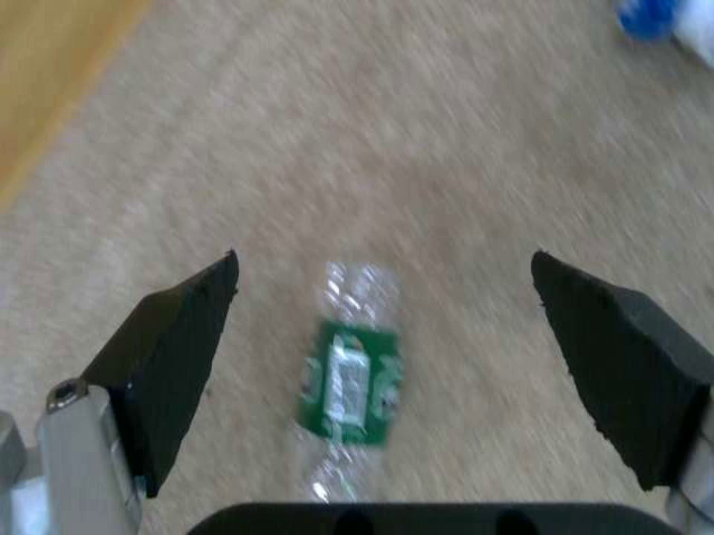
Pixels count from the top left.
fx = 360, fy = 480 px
the surface at (524,134) camera depth: 9 inches.
the bottle at (349,379) depth estimate: 8 inches.
the surface at (615,139) vs the surface at (310,35) farther: The surface at (310,35).
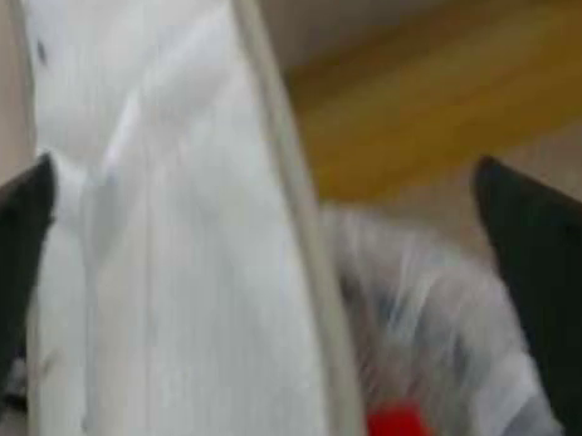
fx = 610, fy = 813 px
the slipper at (169,248) camera depth: 6 inches.
the surface at (414,14) depth estimate: 46 inches.
the surface at (99,151) vs the surface at (362,199) farther: The surface at (362,199).
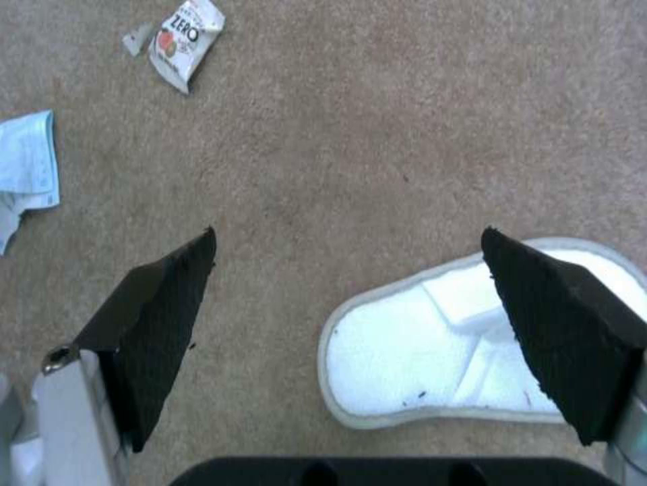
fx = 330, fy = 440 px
the white slipper at (418,357) camera depth: 10 inches.
the blue face mask at (24,163) depth estimate: 13 inches.
the surface at (164,90) vs the surface at (517,152) farther: The surface at (164,90).
